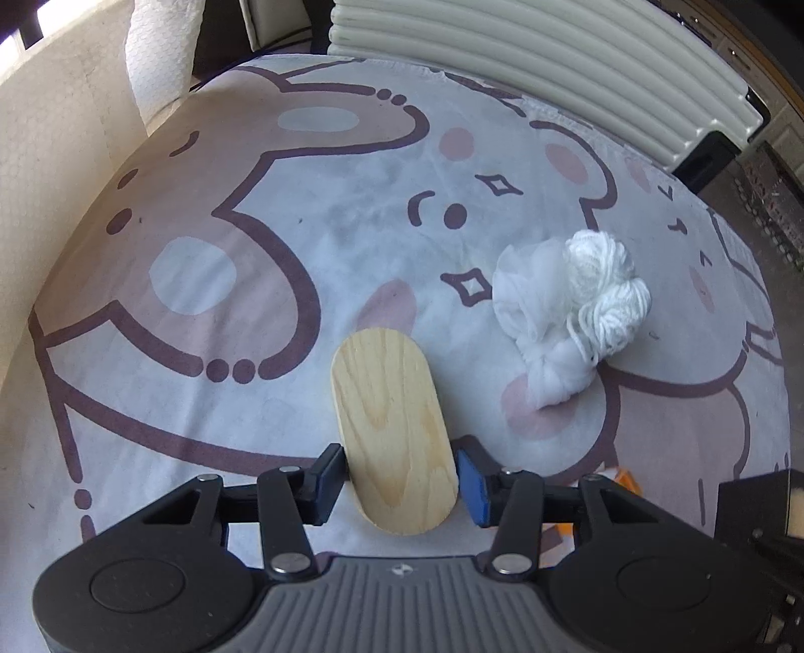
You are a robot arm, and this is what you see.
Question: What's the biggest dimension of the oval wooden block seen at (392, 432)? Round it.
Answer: 0.09 metres

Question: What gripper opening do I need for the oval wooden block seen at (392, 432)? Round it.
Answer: 0.04 metres

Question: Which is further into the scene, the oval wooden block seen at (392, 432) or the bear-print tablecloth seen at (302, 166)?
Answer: the bear-print tablecloth

